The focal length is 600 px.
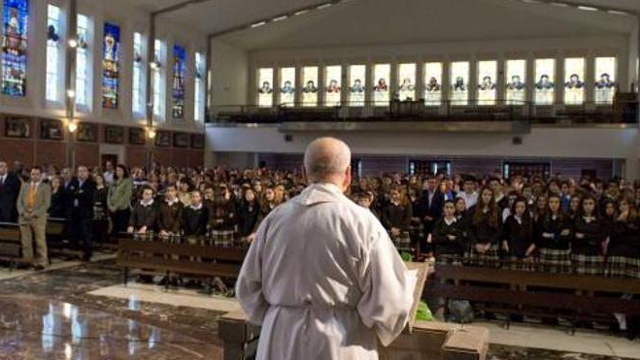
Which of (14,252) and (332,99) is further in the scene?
(332,99)

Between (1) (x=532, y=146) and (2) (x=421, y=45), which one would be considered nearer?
(1) (x=532, y=146)

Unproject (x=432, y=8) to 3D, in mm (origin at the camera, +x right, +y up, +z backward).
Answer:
(4827, 7359, -25621)

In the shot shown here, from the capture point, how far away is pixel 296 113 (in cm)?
2630

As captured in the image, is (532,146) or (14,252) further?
(532,146)

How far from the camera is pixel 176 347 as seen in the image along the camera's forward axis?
18.6ft

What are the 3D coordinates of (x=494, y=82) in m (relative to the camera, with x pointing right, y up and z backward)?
(7.83, 4.35, -26.73)

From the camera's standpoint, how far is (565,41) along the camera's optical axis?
25432mm

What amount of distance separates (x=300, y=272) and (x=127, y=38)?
73.0 ft

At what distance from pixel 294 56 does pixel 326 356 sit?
28.4 m

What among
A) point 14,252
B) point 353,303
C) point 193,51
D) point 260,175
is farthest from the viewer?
point 193,51

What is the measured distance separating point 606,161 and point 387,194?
57.9 ft

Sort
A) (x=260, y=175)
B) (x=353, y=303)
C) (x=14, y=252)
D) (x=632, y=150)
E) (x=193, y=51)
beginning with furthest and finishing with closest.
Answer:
(x=193, y=51), (x=632, y=150), (x=260, y=175), (x=14, y=252), (x=353, y=303)

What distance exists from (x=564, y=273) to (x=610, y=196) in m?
2.47

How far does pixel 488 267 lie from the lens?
6.74 meters

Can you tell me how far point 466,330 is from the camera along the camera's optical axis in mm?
2877

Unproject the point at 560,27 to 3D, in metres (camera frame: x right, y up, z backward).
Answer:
(10.10, 6.39, -24.93)

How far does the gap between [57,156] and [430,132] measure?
44.9ft

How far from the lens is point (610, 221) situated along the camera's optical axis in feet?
22.4

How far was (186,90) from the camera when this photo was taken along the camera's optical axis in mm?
26460

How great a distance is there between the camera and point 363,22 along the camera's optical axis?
27385 mm

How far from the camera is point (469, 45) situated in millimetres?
26973

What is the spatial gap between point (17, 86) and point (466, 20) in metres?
17.6
